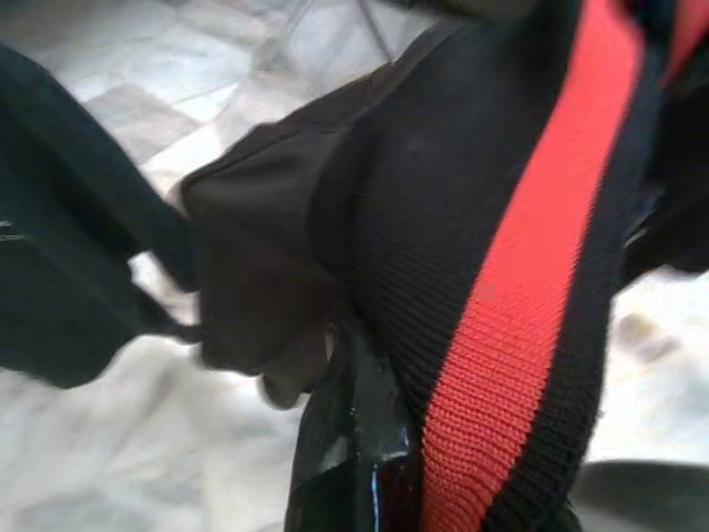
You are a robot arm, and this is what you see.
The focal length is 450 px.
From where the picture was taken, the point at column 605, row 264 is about 6.9 centimetres away.
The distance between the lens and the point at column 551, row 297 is 6.7 centimetres.
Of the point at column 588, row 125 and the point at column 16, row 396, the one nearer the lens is the point at column 588, row 125.
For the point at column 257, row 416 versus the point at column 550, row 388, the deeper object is the point at column 257, row 416.
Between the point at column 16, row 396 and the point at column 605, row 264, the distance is 102.7 centimetres.
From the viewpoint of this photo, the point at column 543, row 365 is 6.2 centimetres away.
